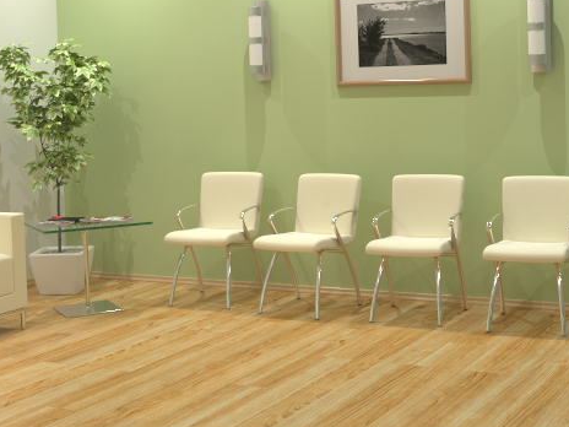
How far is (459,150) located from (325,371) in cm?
212

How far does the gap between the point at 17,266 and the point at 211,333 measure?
132cm

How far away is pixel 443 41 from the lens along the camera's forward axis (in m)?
7.19

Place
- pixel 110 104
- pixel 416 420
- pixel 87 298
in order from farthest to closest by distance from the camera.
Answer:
pixel 110 104
pixel 87 298
pixel 416 420

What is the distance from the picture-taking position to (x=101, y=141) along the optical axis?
8696 millimetres

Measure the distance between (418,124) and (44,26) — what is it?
3.24 m

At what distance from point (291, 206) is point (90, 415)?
9.95 feet

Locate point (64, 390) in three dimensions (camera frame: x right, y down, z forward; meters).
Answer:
(-1.11, 0.89, 5.65)

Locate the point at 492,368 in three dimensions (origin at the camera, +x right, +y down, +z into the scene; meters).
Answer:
(1.09, 0.81, 5.72)

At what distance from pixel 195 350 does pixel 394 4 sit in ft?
8.90

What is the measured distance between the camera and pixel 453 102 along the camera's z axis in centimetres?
721

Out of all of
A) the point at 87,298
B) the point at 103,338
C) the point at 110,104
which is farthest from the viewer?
the point at 110,104

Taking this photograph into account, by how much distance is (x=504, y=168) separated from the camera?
7.09 metres

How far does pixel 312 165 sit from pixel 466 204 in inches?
46.8

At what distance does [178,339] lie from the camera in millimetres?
6662

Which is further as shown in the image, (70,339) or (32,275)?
(32,275)

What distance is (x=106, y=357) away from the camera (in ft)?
20.6

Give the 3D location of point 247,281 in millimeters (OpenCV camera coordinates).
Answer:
(-275, 501, 8183)

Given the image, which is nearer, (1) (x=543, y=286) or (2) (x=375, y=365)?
(2) (x=375, y=365)

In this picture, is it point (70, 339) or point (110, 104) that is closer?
point (70, 339)

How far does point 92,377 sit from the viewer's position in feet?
19.3

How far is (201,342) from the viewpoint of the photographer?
6.54 metres

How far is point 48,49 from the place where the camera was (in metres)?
8.71
